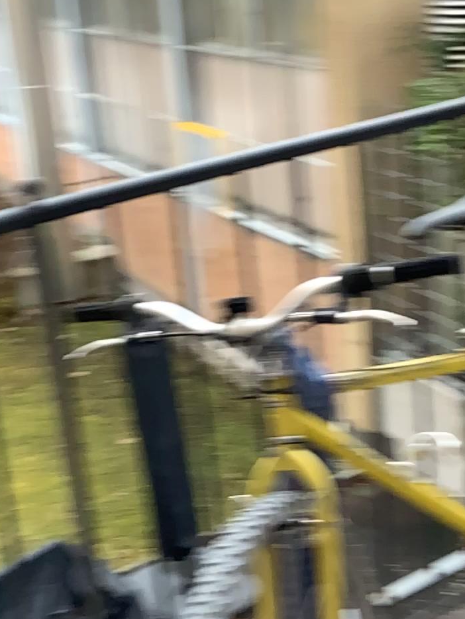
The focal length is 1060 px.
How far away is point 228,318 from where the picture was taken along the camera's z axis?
1543 millimetres

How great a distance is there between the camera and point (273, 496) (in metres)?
1.58

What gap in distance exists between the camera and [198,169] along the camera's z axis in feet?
5.60

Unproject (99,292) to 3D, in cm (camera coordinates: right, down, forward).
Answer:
(-21, -3, 163)

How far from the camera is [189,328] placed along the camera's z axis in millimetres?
1550

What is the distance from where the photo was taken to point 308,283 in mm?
1475

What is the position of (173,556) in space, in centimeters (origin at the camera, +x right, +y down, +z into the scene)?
(-9, 36, 156)

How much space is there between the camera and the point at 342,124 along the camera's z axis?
205cm

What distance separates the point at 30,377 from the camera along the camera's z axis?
1.58 m

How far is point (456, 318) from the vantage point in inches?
79.0

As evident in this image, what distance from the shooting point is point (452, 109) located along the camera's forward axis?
2.01 m
